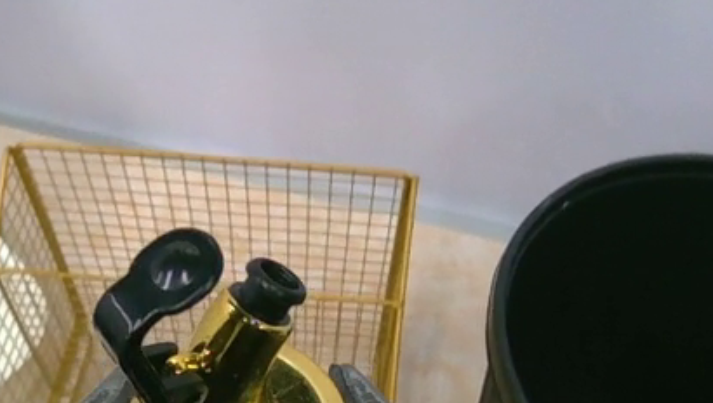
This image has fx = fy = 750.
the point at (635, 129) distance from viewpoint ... 66.1 centimeters
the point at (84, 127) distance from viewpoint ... 82.7 centimeters
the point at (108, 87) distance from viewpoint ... 77.5 centimeters
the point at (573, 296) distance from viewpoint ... 47.7 centimeters
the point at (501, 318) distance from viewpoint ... 35.6 centimeters
